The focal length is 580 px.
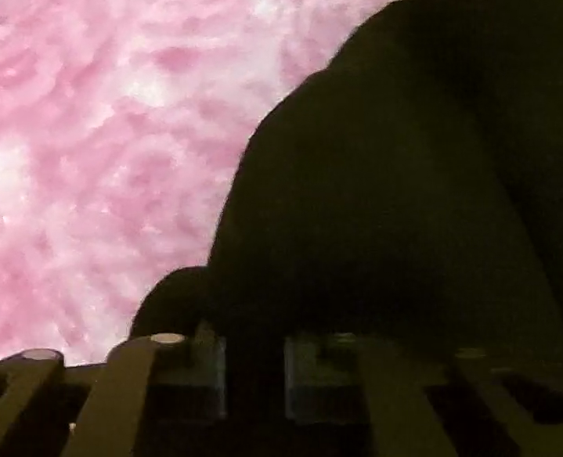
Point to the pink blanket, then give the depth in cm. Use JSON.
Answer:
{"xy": [34, 142], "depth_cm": 21.9}

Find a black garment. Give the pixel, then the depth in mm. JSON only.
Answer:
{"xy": [506, 181], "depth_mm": 213}

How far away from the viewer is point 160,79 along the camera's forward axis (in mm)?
242

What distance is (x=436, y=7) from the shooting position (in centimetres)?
22.5

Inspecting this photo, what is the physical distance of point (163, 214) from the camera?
236 millimetres

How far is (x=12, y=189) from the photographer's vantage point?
0.21 metres

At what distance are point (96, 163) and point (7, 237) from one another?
47mm

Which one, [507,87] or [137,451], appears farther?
[507,87]

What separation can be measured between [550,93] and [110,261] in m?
0.19

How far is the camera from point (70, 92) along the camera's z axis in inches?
8.91

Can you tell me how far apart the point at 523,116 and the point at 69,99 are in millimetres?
183

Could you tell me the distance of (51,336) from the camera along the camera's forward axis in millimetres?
212

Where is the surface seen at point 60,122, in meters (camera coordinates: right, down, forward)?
(-0.090, -0.042, 0.224)

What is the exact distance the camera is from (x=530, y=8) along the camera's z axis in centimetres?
20.3

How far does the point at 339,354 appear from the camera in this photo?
10.7 cm

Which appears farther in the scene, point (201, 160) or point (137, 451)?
point (201, 160)

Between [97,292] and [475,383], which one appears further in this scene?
[97,292]

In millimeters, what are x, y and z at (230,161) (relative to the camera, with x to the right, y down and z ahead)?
(-22, -29, 249)

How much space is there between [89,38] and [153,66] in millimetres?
31
